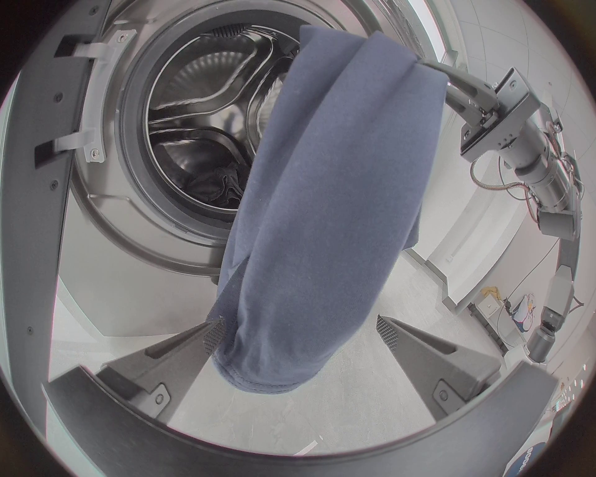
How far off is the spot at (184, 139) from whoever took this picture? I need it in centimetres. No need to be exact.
Roughly 31 centimetres.
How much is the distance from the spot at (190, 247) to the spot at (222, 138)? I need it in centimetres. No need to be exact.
I get 31 centimetres.
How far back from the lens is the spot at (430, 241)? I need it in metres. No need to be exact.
Roughly 1.80 metres.
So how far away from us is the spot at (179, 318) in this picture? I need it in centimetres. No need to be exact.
Maybe 27 centimetres.
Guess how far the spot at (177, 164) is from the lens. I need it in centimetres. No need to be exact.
Maybe 34 centimetres.
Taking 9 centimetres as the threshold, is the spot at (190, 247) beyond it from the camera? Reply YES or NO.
YES
